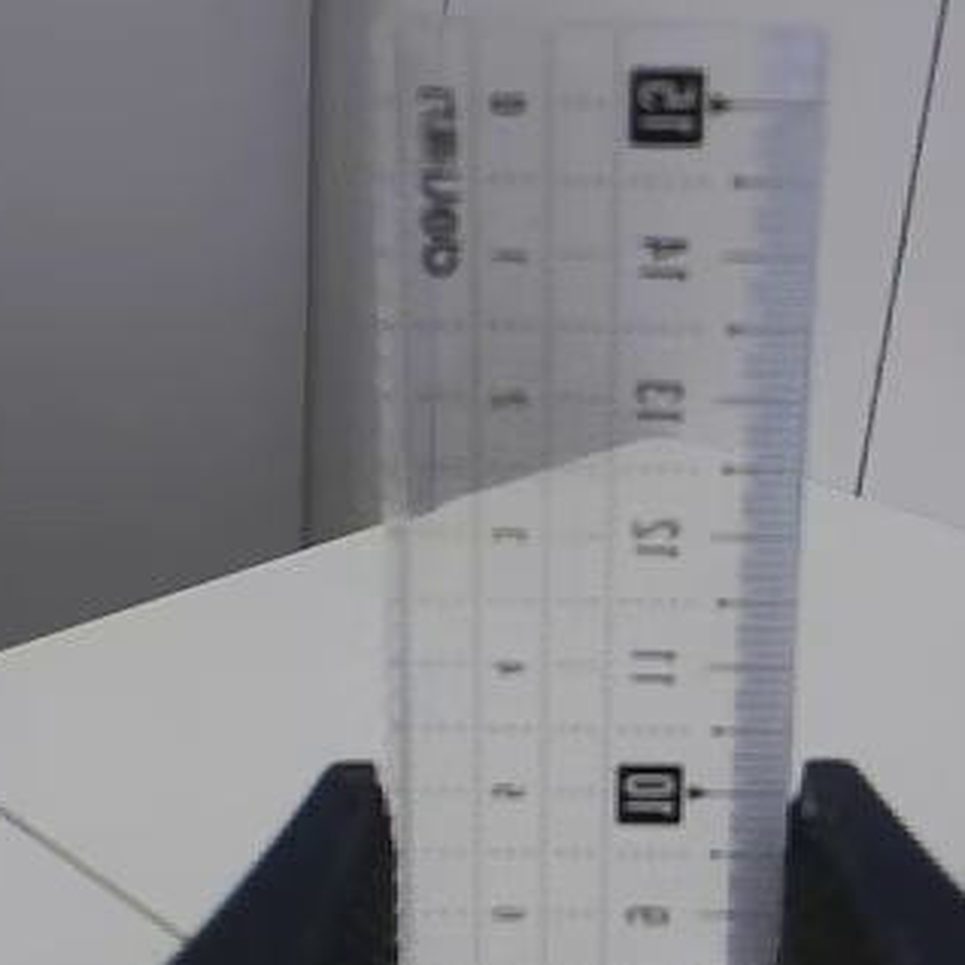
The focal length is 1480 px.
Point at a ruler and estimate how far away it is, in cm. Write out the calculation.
Pixel: (599, 192)
Opposite edges: (393, 644), (791, 655)
Size in the image = sqrt((791 - 393)^2 + (655 - 644)^2) = 398 px
True size ≈ 3.0 cm
Depth = focal length * true size / size in the image = 1480 * 3.0 / 398 = 11.2 cm
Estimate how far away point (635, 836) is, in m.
0.11
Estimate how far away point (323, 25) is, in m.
1.16
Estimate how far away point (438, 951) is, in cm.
11.7
